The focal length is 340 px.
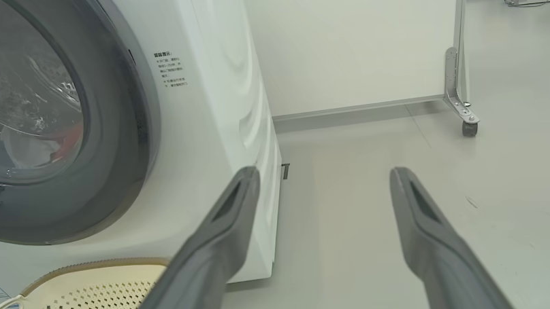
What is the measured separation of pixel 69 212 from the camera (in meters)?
0.517

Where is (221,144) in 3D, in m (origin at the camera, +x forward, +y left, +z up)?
(0.496, 0.076, 0.013)

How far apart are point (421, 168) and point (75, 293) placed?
0.828m

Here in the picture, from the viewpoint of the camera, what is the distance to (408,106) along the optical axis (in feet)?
4.009

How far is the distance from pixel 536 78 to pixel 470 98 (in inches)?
12.73

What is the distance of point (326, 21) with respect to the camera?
96.8 cm

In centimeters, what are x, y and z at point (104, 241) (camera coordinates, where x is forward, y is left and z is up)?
(59.7, 29.0, -15.0)

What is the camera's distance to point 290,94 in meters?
1.090

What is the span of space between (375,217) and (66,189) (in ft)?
1.977

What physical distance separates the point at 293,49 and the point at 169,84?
638mm

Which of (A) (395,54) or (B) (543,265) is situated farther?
(A) (395,54)

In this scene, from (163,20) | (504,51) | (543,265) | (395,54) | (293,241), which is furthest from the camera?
(504,51)

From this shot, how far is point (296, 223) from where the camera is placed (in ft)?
2.644

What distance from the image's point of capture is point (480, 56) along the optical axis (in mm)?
1549

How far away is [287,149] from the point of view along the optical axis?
1.122 metres

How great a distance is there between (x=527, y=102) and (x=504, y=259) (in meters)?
0.765

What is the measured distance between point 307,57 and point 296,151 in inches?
11.66

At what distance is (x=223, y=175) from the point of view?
1.705 feet

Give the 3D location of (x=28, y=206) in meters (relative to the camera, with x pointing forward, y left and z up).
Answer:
(0.530, 0.365, -0.078)

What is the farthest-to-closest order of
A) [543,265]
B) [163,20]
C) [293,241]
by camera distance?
1. [293,241]
2. [543,265]
3. [163,20]

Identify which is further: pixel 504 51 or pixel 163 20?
pixel 504 51

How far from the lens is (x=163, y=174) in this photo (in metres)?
0.522

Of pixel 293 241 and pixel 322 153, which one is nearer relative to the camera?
pixel 293 241
